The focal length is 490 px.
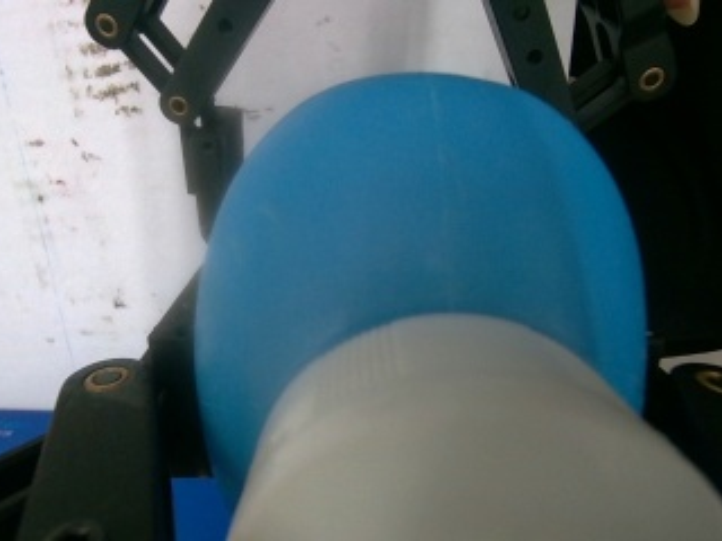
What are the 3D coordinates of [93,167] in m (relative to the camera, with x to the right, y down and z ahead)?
(-0.152, -0.058, 0.267)

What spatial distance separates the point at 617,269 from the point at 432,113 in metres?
0.041

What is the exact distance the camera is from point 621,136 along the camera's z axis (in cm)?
36.5

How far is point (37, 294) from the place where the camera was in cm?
29.3

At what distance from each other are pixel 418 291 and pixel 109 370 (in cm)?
5.8

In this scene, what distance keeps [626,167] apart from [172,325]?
1.215 ft

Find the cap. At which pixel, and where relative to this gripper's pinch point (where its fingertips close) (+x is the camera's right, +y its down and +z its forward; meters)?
(465, 451), offset (0.007, 0.013, -0.060)

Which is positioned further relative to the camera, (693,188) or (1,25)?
(693,188)

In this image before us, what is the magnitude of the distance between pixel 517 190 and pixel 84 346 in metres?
0.308

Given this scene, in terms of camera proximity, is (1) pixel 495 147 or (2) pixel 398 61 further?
(2) pixel 398 61

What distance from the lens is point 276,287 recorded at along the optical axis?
8.1cm

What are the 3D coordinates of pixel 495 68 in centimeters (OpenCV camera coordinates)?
(6.6, -10.0, 24.5)

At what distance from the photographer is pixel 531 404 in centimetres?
5.7

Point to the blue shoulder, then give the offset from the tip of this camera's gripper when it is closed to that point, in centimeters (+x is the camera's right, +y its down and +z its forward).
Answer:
(418, 215), offset (0.5, -1.5, -3.3)

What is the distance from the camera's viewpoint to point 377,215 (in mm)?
80

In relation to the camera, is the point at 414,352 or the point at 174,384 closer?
the point at 414,352

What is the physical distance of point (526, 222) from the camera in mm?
82

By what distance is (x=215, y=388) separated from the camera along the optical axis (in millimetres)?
85

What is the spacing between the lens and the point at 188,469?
93mm
